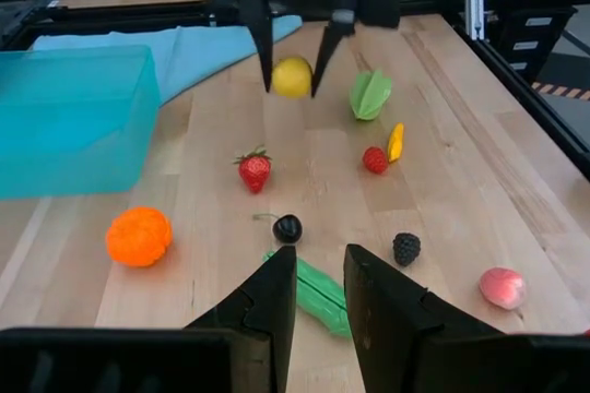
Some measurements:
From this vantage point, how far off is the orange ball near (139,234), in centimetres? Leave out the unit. 27.8
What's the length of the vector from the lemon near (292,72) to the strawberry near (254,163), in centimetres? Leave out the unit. 10.2
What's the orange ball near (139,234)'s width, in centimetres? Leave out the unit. 4.8
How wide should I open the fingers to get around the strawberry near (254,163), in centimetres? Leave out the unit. 3.0
